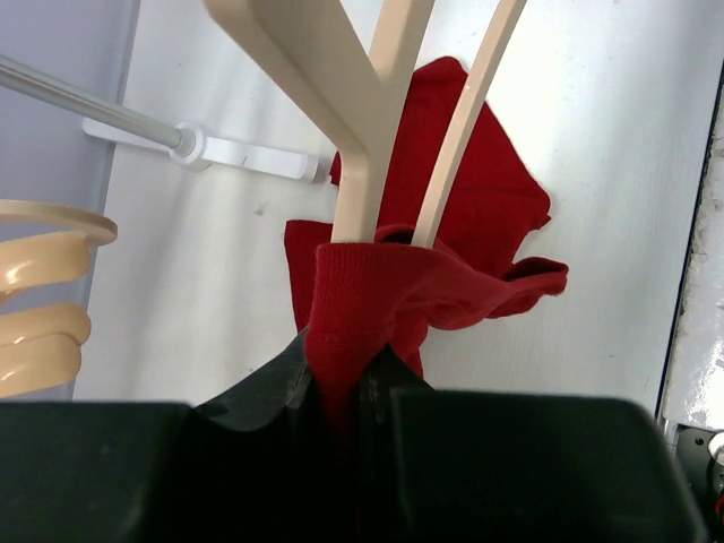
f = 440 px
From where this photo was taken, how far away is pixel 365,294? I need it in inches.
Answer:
3.9in
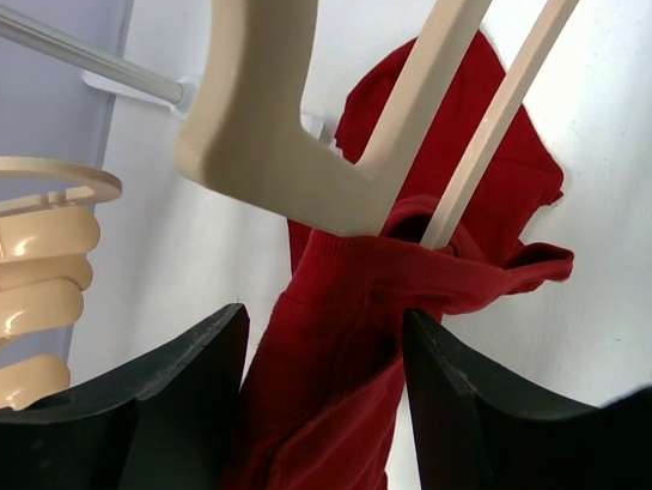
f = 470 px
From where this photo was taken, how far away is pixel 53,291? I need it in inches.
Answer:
10.0in
